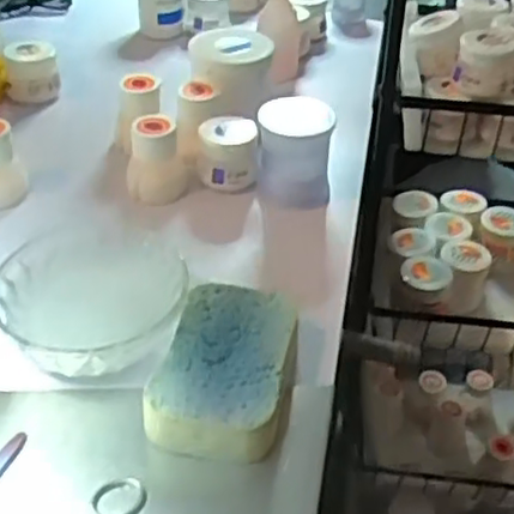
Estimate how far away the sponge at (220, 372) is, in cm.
50.3
